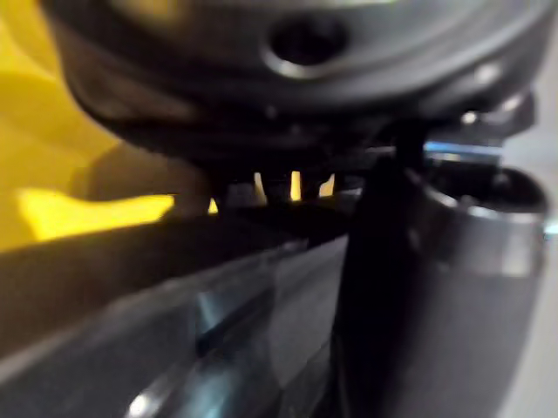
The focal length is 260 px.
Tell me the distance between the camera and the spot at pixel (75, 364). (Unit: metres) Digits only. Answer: 0.058
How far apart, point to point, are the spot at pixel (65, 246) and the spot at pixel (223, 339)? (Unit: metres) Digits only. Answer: 0.052
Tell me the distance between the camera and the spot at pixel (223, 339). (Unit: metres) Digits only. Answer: 0.064
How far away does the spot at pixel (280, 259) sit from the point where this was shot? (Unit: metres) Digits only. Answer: 0.064
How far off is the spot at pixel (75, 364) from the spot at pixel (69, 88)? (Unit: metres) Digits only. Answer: 0.059
